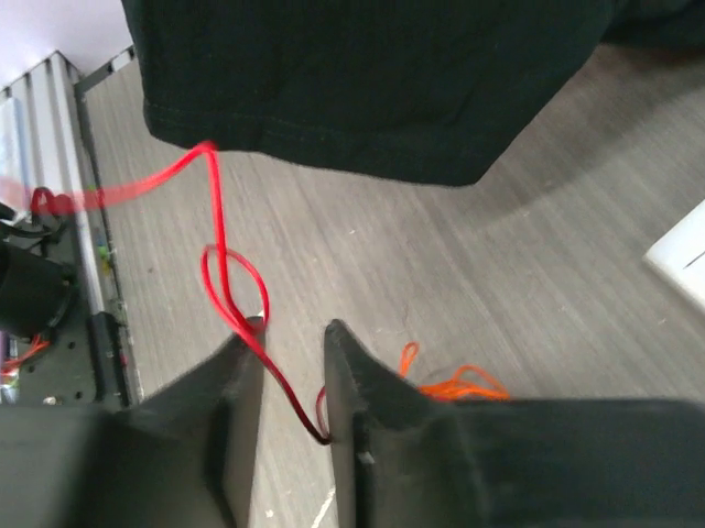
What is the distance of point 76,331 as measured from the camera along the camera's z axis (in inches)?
13.13

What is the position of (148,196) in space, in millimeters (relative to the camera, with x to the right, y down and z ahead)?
(-169, -56, 380)

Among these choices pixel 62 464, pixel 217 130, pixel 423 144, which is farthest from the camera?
pixel 423 144

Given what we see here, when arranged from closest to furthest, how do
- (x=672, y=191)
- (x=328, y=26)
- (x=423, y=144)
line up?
(x=328, y=26), (x=423, y=144), (x=672, y=191)

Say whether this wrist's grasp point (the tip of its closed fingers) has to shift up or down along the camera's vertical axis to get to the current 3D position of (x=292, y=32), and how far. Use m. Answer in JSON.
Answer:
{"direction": "up", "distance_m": 0.094}

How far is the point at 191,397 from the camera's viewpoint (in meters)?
0.080

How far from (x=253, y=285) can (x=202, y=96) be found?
6.69 inches

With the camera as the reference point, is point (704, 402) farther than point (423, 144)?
Yes

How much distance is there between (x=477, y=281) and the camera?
0.277 m

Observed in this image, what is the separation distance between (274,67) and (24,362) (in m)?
0.320

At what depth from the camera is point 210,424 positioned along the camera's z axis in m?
0.066

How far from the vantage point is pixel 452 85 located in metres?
0.184

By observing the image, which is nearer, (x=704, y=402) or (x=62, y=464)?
(x=62, y=464)

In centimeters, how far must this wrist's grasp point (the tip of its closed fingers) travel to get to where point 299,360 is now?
14.8

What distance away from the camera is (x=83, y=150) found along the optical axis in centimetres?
42.9

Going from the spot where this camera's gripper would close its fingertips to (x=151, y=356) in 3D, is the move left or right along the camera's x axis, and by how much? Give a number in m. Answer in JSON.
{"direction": "left", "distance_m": 0.122}

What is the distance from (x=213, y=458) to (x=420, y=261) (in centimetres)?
23.5

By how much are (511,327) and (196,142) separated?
0.608 feet

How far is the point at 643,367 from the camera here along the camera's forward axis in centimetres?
24.0

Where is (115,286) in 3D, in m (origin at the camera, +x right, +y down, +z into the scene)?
(-0.186, 0.018, 0.356)

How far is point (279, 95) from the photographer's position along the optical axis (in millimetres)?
173

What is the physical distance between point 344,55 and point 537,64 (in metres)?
0.071

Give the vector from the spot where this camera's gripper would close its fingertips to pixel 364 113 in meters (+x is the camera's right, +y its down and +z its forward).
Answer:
(0.023, -0.078, 0.039)

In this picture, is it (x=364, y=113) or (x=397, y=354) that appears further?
(x=397, y=354)

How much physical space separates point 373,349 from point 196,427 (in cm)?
22.2

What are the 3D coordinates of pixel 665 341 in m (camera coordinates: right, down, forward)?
(0.148, 0.037, 0.241)

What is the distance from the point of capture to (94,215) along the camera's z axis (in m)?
0.390
